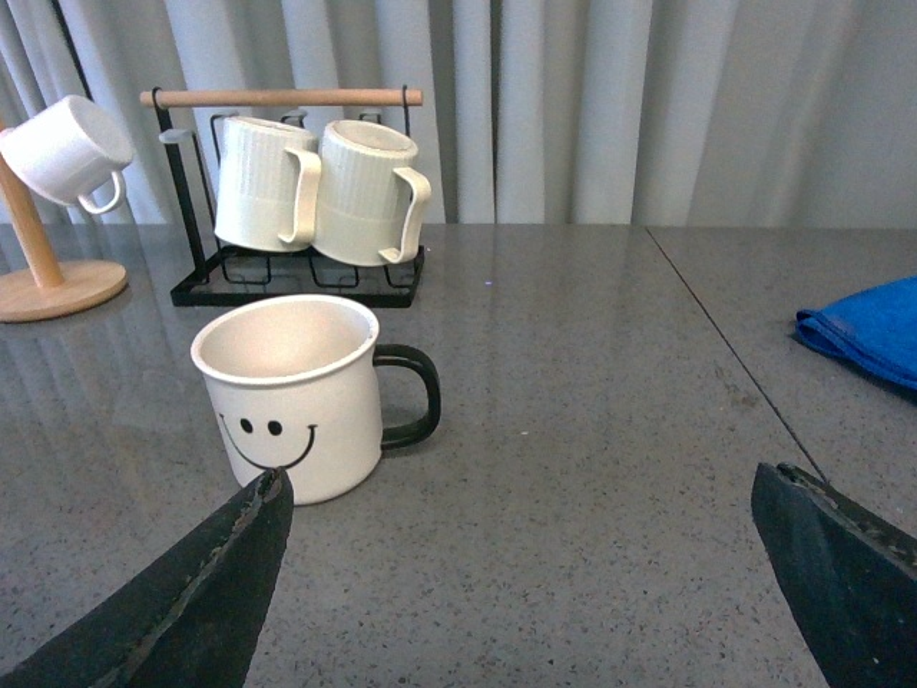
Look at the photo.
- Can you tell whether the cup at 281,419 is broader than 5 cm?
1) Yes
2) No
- 1
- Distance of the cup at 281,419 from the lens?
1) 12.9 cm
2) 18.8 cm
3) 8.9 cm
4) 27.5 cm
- 4
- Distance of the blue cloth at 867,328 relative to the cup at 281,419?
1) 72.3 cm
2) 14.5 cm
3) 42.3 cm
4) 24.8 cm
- 3
